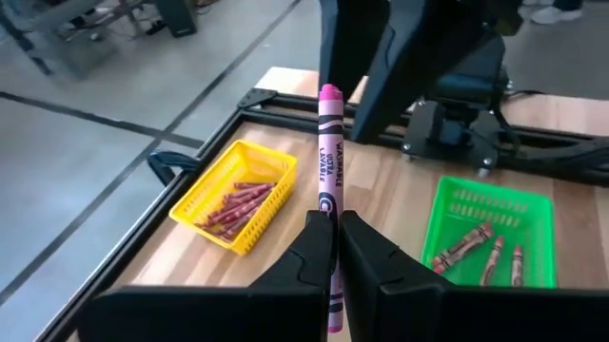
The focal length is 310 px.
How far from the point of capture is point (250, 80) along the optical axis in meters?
2.337

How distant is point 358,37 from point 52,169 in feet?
8.310

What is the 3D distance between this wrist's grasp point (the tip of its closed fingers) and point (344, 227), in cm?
2.1

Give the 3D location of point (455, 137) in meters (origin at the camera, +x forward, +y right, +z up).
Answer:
(0.422, 0.205, 0.050)

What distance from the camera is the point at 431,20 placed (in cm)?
11.8

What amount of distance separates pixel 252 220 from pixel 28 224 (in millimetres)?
2043

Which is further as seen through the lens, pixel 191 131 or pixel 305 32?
pixel 305 32

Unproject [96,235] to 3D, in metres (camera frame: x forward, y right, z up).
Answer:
(1.587, -1.090, -0.319)

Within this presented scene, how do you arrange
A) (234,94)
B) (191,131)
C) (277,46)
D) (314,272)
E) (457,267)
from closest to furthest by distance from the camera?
1. (314,272)
2. (457,267)
3. (191,131)
4. (234,94)
5. (277,46)

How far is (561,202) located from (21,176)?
2.772 metres

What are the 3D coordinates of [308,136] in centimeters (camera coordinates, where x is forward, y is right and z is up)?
(53.7, 0.4, 6.5)

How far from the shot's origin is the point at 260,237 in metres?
0.419

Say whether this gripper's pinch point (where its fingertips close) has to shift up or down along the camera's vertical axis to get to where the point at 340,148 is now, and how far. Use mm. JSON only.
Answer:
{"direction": "up", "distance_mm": 27}

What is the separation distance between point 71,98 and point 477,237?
3.300 m

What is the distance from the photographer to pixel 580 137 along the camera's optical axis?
1.366ft

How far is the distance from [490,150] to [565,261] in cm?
15.6

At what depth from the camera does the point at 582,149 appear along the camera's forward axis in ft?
1.208

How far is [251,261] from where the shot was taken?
1.307ft

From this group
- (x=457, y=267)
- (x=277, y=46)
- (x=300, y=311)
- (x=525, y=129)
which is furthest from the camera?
(x=277, y=46)

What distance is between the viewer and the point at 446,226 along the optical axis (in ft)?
1.258

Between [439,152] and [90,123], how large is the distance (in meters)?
2.670

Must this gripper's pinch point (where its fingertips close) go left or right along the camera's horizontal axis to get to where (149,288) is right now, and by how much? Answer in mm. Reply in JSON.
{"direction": "left", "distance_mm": 28}

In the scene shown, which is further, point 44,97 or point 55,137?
point 44,97

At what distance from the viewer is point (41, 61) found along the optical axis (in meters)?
3.049

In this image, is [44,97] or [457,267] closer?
[457,267]

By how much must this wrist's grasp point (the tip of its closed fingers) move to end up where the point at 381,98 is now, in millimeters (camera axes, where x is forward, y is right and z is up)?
(24, 22, 52)

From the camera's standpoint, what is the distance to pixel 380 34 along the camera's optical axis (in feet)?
0.558
